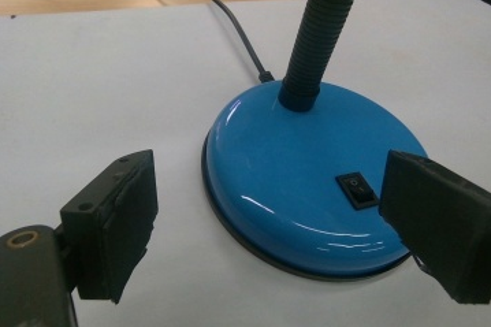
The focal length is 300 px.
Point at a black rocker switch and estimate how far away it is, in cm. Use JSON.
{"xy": [357, 190], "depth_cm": 15.3}
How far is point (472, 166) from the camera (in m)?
0.214
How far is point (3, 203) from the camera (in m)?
0.156
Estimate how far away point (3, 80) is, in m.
0.216
